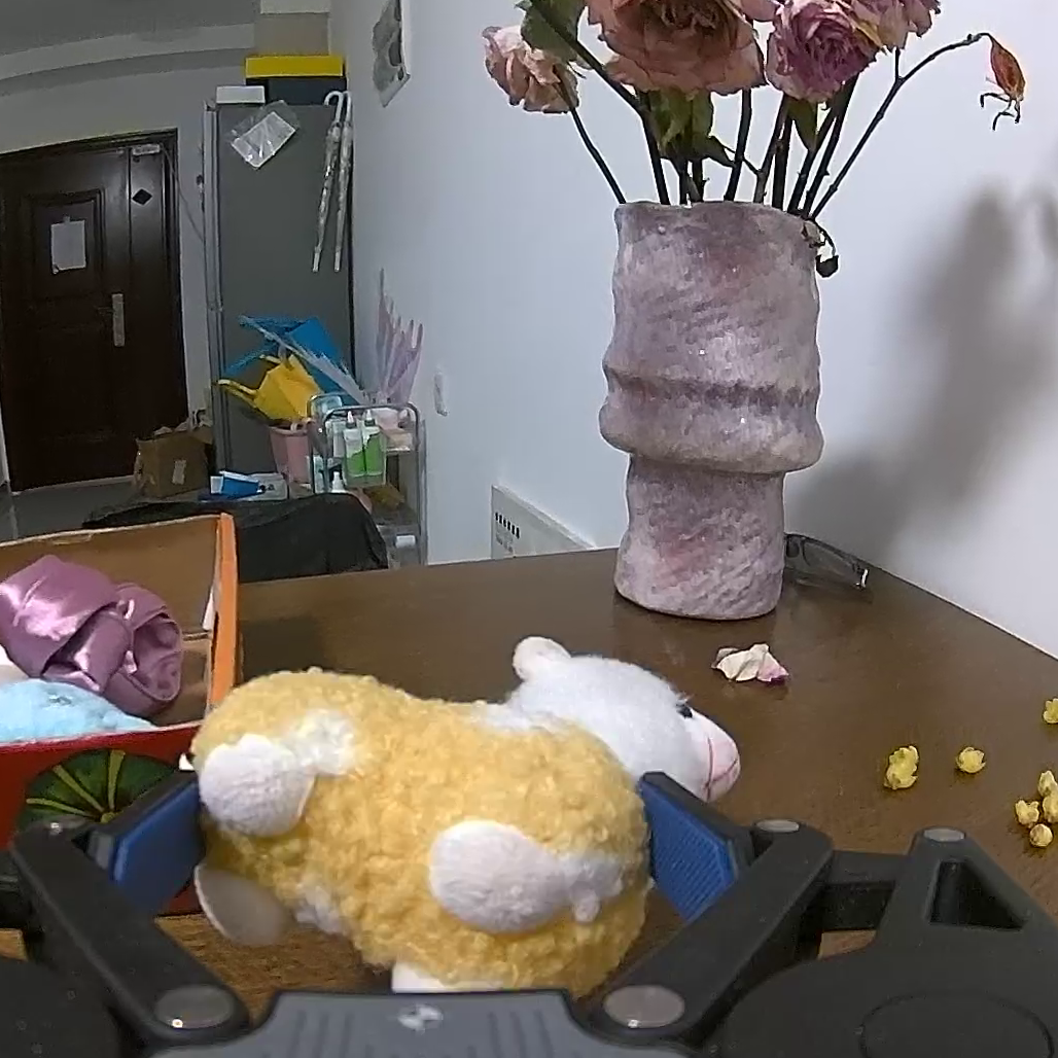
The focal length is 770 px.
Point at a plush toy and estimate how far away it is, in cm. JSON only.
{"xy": [469, 841], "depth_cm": 10.8}
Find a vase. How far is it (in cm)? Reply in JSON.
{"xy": [709, 362], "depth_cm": 37.3}
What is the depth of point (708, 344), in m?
0.37
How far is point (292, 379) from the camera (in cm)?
246.3
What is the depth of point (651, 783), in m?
0.12
